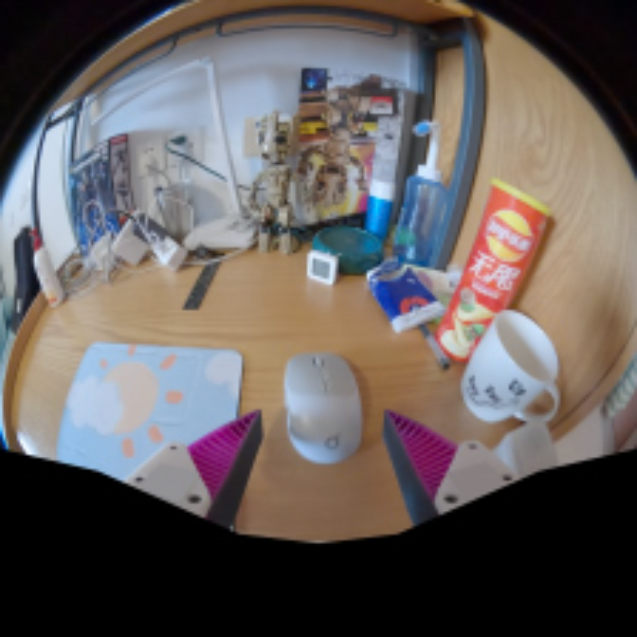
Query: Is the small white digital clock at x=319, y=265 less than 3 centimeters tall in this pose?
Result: no
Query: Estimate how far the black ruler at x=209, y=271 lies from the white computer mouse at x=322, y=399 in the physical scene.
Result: 29.9 centimeters
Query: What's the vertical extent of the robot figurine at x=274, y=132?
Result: 23.1 centimeters
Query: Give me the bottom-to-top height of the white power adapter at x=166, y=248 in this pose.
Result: 9.6 centimeters
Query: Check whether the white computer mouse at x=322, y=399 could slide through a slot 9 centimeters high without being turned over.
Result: yes
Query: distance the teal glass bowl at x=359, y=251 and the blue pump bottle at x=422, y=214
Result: 12.2 centimeters
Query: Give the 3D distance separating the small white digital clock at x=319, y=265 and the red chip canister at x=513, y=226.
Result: 26.2 centimeters
